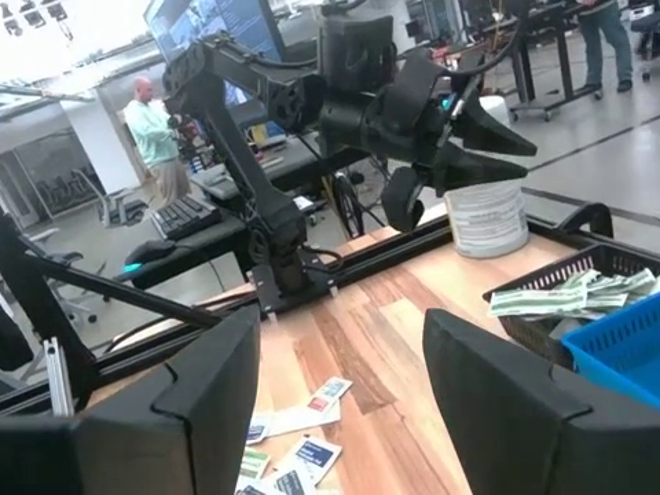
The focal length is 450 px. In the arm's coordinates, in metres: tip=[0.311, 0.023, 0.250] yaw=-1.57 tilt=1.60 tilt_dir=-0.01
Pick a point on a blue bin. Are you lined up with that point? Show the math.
Blue bin: pixel (659, 351)
Where the gripper would land, going straight down: below the image
Offset right in the image: about 0.232 m
Offset up in the image: about 0.243 m
Image right, in the arm's axes = (cos(yaw), sin(yaw)) = (cos(-1.57), sin(-1.57)) = (0.001, -1.000)
Image up, in the arm's axes = (-sin(yaw), cos(yaw)) = (1.000, 0.001)
Move = offset right * image right + offset up * image up = 0.232 * (0.001, -1.000) + 0.243 * (1.000, 0.001) = (0.243, -0.232) m
New position = tip + move = (0.311, 0.023) + (0.243, -0.232) = (0.554, -0.209) m
Distance to move = sqrt(0.243^2 + (-0.232)^2) = 0.336 m
Lined up (within 0.02 m)? 0.336 >= 0.02, so no
